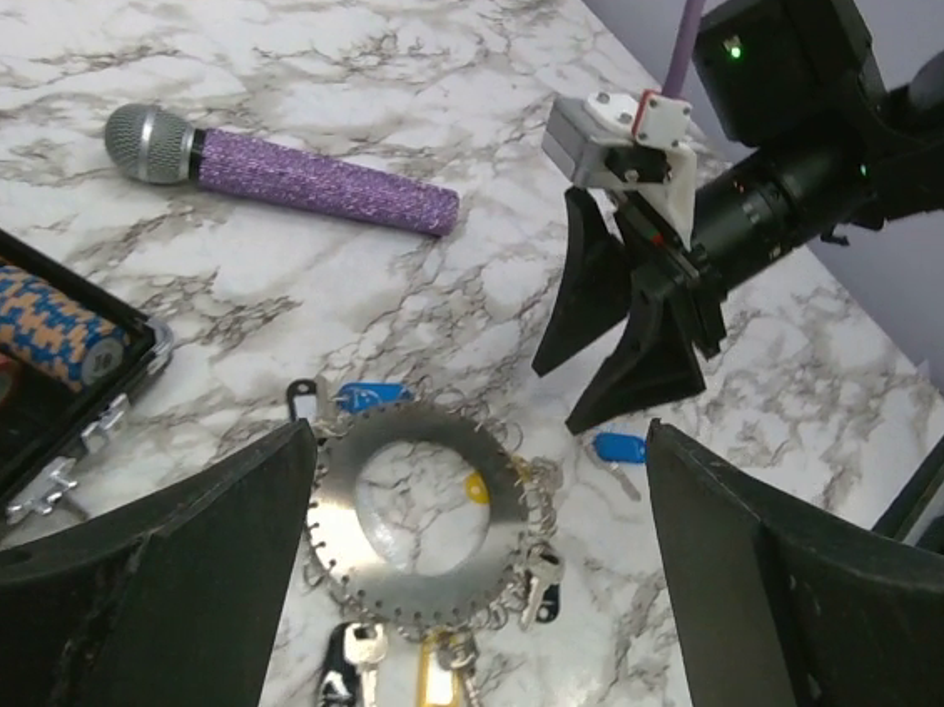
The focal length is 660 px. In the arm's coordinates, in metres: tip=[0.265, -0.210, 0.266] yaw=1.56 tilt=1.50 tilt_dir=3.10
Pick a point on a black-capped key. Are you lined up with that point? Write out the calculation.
Black-capped key: pixel (338, 692)
Going straight down, the gripper lands at: (306, 651)
Gap right in the picture ≈ 0.018 m
Gap up in the picture ≈ -0.019 m
Picture right, in the arm's axes = (cos(yaw), sin(yaw)) = (cos(1.56), sin(1.56)) = (0.011, 1.000)
Picture up, in the arm's axes = (-sin(yaw), cos(yaw)) = (-1.000, 0.011)
Move = gap right * picture right + gap up * picture up = 0.018 * (0.011, 1.000) + (-0.019) * (-1.000, 0.011) = (0.019, 0.018) m
New position = tip + move = (0.265, -0.210) + (0.019, 0.018) = (0.284, -0.192) m
Distance to move = sqrt(0.019^2 + 0.018^2) = 0.026 m
Lined up (within 0.02 m)? 0.026 >= 0.02, so no
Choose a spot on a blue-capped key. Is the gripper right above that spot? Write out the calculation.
Blue-capped key: pixel (356, 398)
Going straight down, the gripper lands at: (306, 651)
Gap right in the picture ≈ 0.004 m
Gap up in the picture ≈ 0.150 m
Picture right, in the arm's axes = (cos(yaw), sin(yaw)) = (cos(1.56), sin(1.56)) = (0.011, 1.000)
Picture up, in the arm's axes = (-sin(yaw), cos(yaw)) = (-1.000, 0.011)
Move = gap right * picture right + gap up * picture up = 0.004 * (0.011, 1.000) + 0.150 * (-1.000, 0.011) = (-0.150, 0.006) m
New position = tip + move = (0.265, -0.210) + (-0.150, 0.006) = (0.115, -0.204) m
Distance to move = sqrt((-0.150)^2 + 0.006^2) = 0.150 m
Lined up (within 0.02 m)? 0.150 >= 0.02, so no
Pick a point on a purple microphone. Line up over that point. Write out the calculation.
Purple microphone: pixel (152, 144)
Going straight down, the gripper lands at: (306, 651)
Gap right in the picture ≈ -0.153 m
Gap up in the picture ≈ 0.280 m
Picture right, in the arm's axes = (cos(yaw), sin(yaw)) = (cos(1.56), sin(1.56)) = (0.011, 1.000)
Picture up, in the arm's axes = (-sin(yaw), cos(yaw)) = (-1.000, 0.011)
Move = gap right * picture right + gap up * picture up = -0.153 * (0.011, 1.000) + 0.280 * (-1.000, 0.011) = (-0.282, -0.150) m
New position = tip + move = (0.265, -0.210) + (-0.282, -0.150) = (-0.017, -0.360) m
Distance to move = sqrt((-0.282)^2 + (-0.150)^2) = 0.319 m
Already lined up (within 0.02 m)? 0.319 >= 0.02, so no
